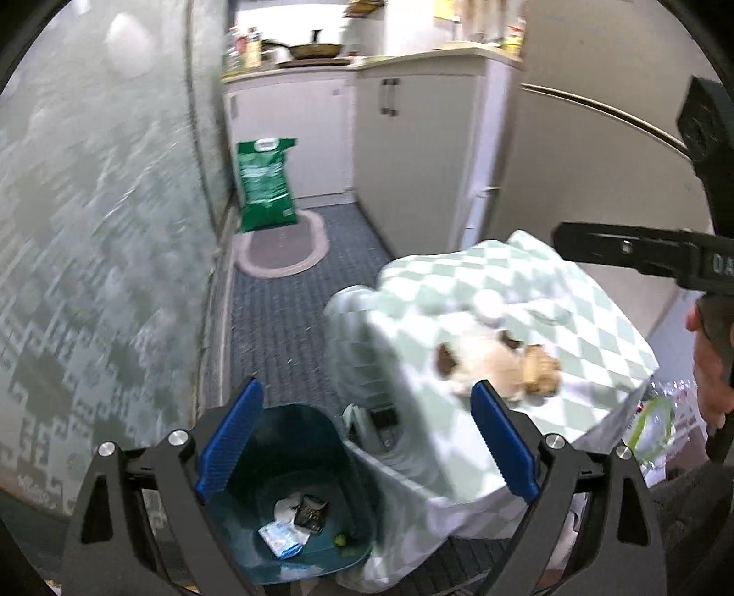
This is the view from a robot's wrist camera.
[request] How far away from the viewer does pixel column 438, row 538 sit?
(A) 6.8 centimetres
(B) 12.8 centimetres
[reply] B
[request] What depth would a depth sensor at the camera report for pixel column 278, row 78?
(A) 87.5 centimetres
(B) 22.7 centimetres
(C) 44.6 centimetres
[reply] A
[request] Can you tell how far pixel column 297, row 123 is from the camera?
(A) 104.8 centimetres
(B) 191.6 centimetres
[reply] A
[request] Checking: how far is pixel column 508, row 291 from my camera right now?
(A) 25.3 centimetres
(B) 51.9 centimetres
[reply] A
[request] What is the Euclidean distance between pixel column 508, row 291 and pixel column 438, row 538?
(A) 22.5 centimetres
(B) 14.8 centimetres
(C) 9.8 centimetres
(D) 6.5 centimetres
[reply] A
